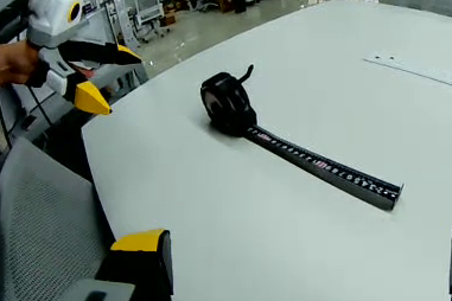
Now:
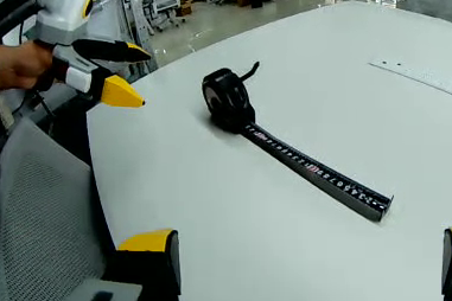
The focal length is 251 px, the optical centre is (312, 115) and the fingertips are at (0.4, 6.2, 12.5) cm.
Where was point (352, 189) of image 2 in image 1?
[362, 180]
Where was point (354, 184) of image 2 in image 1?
[363, 176]
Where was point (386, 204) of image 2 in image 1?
[396, 193]
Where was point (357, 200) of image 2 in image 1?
[368, 191]
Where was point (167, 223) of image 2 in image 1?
[163, 224]
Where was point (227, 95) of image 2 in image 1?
[227, 99]
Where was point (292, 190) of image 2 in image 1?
[298, 187]
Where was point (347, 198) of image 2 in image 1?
[357, 190]
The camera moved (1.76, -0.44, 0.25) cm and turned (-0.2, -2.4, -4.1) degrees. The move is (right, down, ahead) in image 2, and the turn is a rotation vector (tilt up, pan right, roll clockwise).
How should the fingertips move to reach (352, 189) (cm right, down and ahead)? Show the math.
In image 1: (362, 180)
Lens distortion: small
Corrected for the turn = (362, 180) rotated by (0.2, 2.4, 4.1) degrees = (368, 183)
Shift in x = 368 - 352 = 16 px
Pixels from centre = 368 - 312 = 56 px
Depth = (focal length * move right - pixels from centre * move ahead) / shift = (251 * 1.76 - 56 * 0.25) / 16 = (441.76 - 14) / 16 = 427.76 / 16 = 26.7 cm
Right of the camera: about 4.5 cm
Down from the camera: about 8.2 cm
Offset = (right, down, depth) - fingertips = (4.5, 8.2, 26.7) - (0.4, 6.2, 12.5) = (4.1, 2.0, 14.2) cm
Between the fingers? no
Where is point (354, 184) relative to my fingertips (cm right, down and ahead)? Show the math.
In image 1: (363, 176)
Lens distortion: small
Corrected for the turn = (363, 176) rotated by (0.2, 2.4, 4.1) degrees = (369, 180)
Shift in x = 369 - 354 = 15 px
Pixels from centre = 369 - 312 = 57 px
Depth = (focal length * move right - pixels from centre * move ahead) / shift = (251 * 1.76 - 57 * 0.25) / 15 = (441.76 - 14.25) / 15 = 427.51 / 15 = 28.5 cm
Right of the camera: about 4.9 cm
Down from the camera: about 8.2 cm
Offset = (right, down, depth) - fingertips = (4.9, 8.2, 28.5) - (0.4, 6.2, 12.5) = (4.5, 2.0, 16.0) cm
Between the fingers? no
